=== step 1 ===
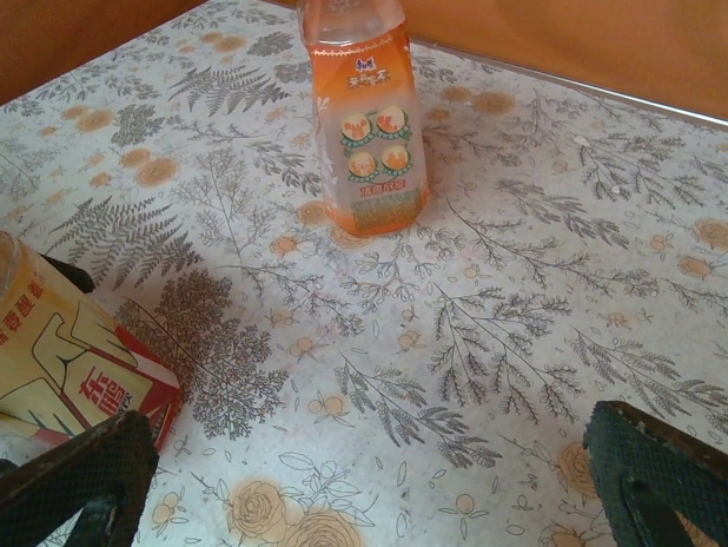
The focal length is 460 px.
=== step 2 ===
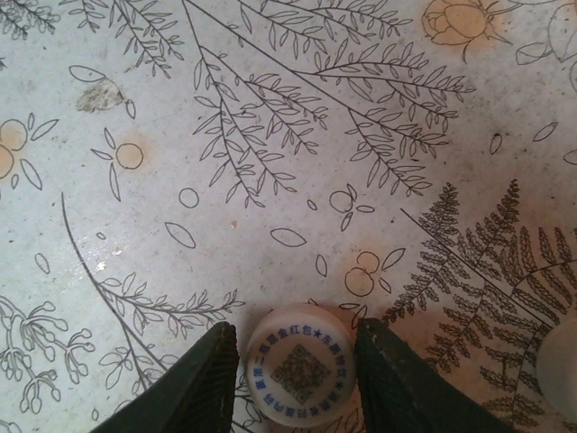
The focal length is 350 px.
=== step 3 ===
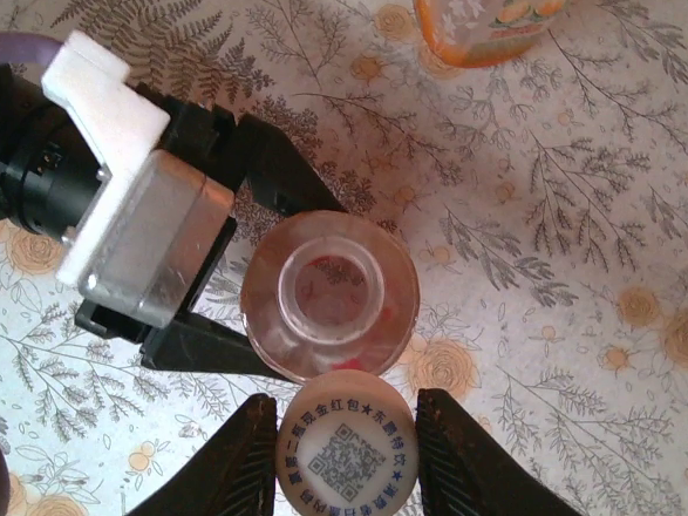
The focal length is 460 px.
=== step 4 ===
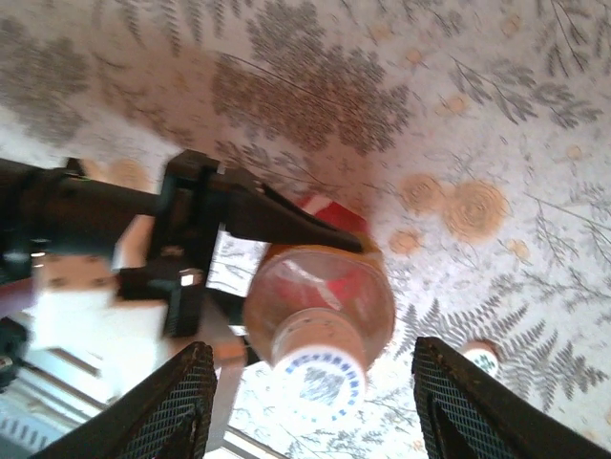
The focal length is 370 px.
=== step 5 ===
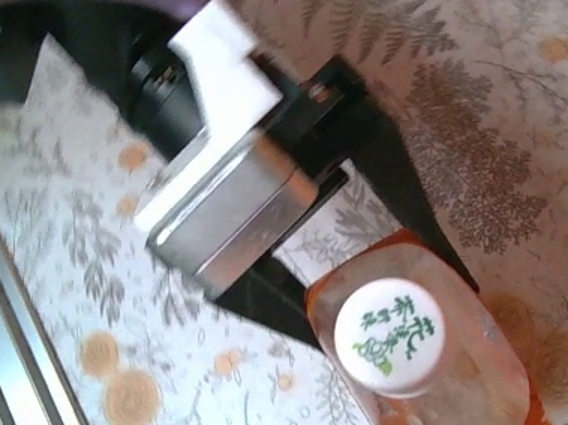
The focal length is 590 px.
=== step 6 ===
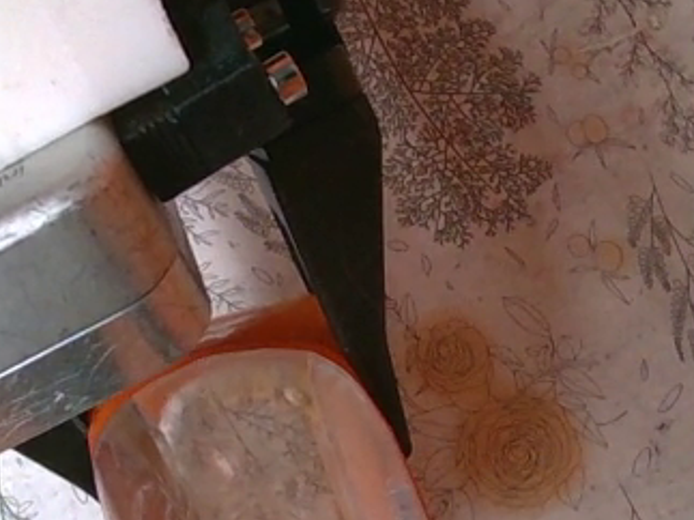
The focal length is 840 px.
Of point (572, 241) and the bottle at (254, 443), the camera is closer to the bottle at (254, 443).
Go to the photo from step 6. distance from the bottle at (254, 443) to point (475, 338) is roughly 165 mm
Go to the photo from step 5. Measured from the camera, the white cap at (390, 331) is 140 mm away.
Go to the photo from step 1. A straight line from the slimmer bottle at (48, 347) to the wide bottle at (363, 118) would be 189 mm long.
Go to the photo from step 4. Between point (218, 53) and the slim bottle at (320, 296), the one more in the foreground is the slim bottle at (320, 296).
